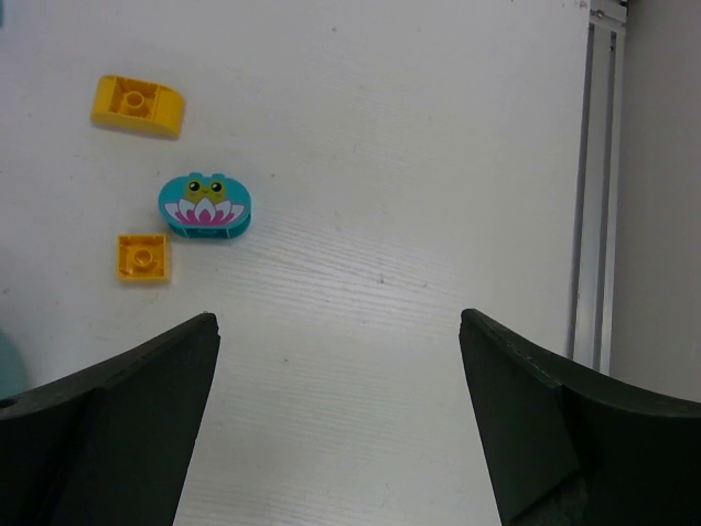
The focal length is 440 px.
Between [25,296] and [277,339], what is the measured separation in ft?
0.57

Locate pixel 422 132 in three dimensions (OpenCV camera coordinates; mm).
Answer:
(66, -118, 396)

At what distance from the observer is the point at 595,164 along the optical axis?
44.8cm

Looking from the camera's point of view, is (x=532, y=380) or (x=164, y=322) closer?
(x=532, y=380)

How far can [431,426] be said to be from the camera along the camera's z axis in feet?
1.13

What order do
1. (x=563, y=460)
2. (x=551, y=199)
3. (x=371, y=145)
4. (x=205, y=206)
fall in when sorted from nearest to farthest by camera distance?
1. (x=563, y=460)
2. (x=205, y=206)
3. (x=371, y=145)
4. (x=551, y=199)

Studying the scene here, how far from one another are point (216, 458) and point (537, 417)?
10.96 inches

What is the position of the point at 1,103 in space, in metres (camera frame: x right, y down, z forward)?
(-0.257, -0.118, 0.320)

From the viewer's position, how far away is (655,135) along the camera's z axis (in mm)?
455

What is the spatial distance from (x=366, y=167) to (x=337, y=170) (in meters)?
0.03

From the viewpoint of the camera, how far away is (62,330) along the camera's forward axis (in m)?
0.30

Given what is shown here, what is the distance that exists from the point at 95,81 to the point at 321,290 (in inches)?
9.46

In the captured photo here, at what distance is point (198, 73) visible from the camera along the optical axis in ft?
1.18

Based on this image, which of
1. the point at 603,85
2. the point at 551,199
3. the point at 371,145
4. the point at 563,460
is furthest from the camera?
the point at 603,85

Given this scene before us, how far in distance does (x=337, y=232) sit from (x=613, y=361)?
29.6 centimetres

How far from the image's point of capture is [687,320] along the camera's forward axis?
37.3 centimetres

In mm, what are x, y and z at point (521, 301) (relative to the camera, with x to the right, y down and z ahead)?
(153, 34, 386)

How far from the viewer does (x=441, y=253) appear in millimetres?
377

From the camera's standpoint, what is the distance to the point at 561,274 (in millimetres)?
402

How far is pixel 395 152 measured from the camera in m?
0.39

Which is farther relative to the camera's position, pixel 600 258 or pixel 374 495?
pixel 600 258

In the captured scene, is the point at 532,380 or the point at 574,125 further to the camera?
the point at 574,125
